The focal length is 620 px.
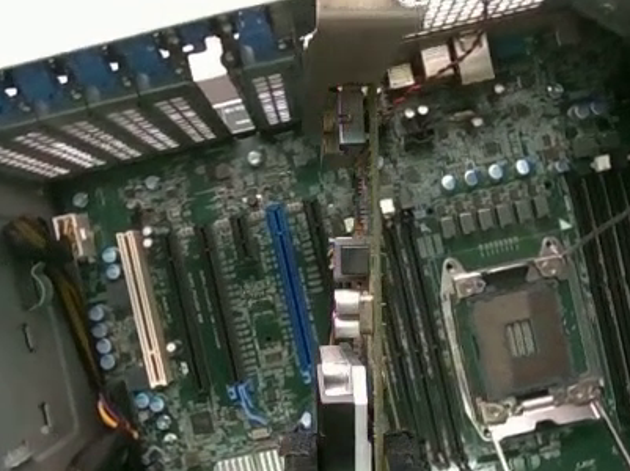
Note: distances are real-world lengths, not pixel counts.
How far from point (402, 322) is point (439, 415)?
5.5cm

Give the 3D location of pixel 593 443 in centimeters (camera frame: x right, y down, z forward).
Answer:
(15.4, 11.5, 33.6)

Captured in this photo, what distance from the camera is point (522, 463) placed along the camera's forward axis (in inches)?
13.21

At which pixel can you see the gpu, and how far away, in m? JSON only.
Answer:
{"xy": [343, 399], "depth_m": 0.136}

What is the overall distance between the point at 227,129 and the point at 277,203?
0.048 metres

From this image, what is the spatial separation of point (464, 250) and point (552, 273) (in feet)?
0.161

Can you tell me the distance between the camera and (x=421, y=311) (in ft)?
1.118

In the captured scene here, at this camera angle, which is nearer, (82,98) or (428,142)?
(82,98)

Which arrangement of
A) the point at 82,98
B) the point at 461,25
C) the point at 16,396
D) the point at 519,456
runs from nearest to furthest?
the point at 82,98, the point at 16,396, the point at 461,25, the point at 519,456

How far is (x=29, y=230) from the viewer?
28.2 centimetres

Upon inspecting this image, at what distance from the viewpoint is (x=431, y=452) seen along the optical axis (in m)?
0.335

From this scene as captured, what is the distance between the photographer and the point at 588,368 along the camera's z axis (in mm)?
338

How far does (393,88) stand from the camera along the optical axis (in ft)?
1.095

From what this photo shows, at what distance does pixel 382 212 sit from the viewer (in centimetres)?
32.8

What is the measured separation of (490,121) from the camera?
1.139 feet

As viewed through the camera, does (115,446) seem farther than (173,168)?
No

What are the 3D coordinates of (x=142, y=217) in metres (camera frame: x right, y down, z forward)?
(-0.097, -0.010, 0.349)

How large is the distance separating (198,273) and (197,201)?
0.041m
